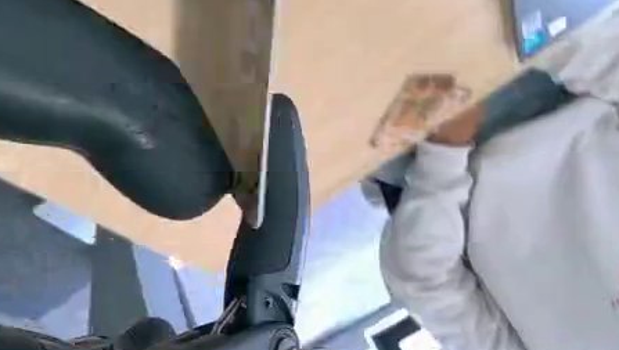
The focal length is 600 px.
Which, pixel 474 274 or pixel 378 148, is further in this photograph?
pixel 474 274

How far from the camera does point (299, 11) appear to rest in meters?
0.419

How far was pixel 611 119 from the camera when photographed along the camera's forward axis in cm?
92.0

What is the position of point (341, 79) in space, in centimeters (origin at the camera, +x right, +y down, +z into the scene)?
(2.4, -7.7, 50.1)

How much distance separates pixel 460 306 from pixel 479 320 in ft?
0.124

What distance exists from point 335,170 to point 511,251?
0.433 m

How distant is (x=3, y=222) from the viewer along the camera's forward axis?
61.91 inches

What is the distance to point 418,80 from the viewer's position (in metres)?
0.551

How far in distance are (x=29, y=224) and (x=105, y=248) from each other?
335 millimetres

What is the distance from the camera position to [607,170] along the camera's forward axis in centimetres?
90.3

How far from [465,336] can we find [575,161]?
312 mm

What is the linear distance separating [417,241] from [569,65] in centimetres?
32.1

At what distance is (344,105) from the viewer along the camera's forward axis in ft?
1.738

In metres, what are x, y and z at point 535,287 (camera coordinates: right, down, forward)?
(0.331, 0.168, 0.921)

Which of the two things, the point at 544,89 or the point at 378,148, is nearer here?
the point at 378,148

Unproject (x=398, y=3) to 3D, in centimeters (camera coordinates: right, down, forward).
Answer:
(6.3, -12.5, 45.9)

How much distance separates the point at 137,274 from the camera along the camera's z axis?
138.3 cm

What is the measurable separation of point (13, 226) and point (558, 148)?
4.567ft

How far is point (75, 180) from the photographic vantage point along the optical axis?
44.5 centimetres

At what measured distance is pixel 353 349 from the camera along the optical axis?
12.221 feet
